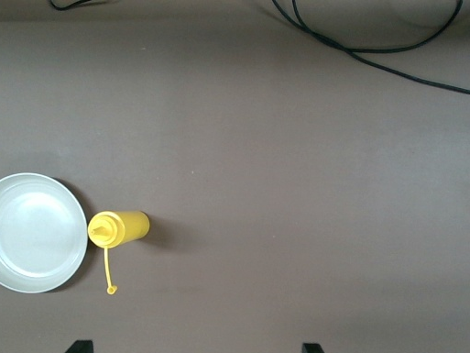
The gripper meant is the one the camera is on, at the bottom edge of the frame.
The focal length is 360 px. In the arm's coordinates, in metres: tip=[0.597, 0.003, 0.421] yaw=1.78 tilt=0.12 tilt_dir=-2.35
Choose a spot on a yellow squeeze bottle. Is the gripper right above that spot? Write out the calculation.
Yellow squeeze bottle: at (110, 228)
Where the gripper would land: (231, 253)
Gap right in the picture ≈ -0.146 m
Gap up in the picture ≈ 0.047 m
Picture right, in the arm's axes = (cos(yaw), sin(yaw)) = (cos(1.78), sin(1.78)) = (-0.208, 0.978)
Picture up, in the arm's axes = (-sin(yaw), cos(yaw)) = (-0.978, -0.208)
Move = gap right · picture right + gap up · picture up = -0.146 · (-0.208, 0.978) + 0.047 · (-0.978, -0.208) = (-0.016, -0.153) m
Goal = tip + move = (0.597, 0.003) + (-0.016, -0.153) = (0.581, -0.150) m
Distance to move = √((-0.016)² + (-0.153)²) = 0.154 m
Lined up (within 0.02 m)? 0.154 ≥ 0.02, so no
